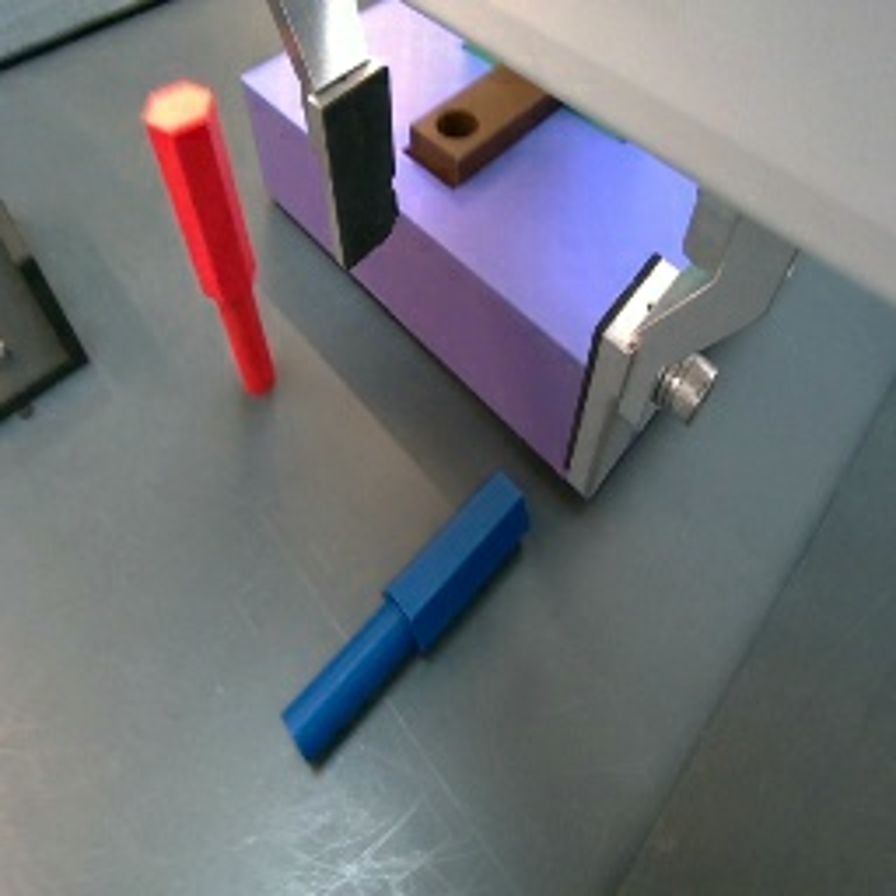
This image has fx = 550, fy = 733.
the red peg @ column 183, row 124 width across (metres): 0.019
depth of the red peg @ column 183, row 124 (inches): 6.7
